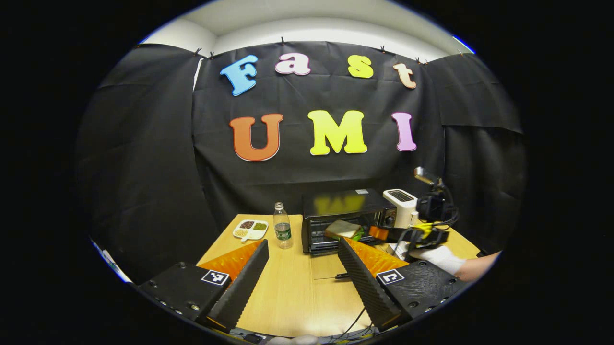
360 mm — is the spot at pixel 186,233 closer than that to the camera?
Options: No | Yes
No
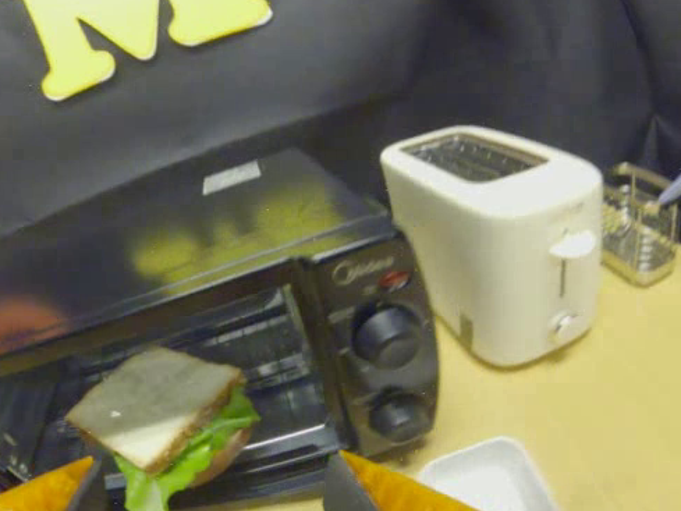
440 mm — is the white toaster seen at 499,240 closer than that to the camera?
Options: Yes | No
Yes
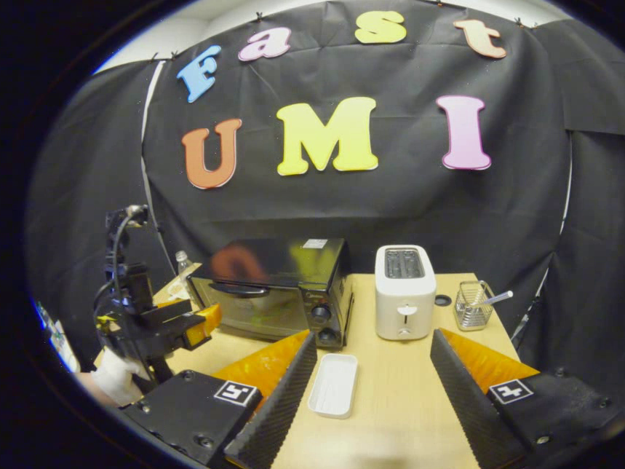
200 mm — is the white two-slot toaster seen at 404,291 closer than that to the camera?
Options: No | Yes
No
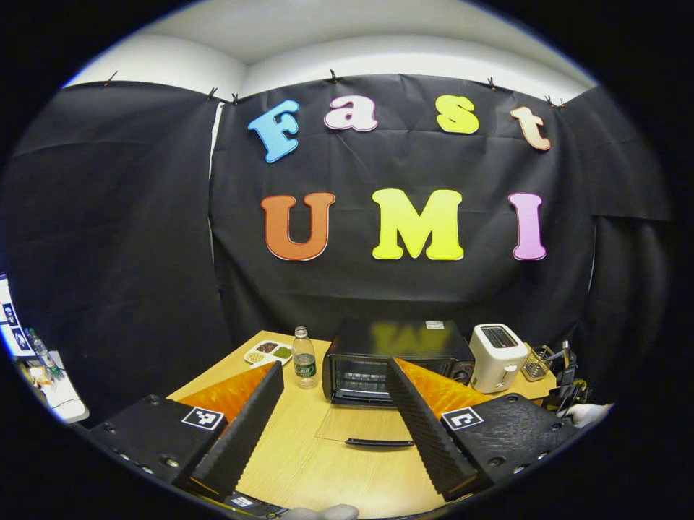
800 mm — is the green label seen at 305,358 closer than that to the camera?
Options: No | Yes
Yes
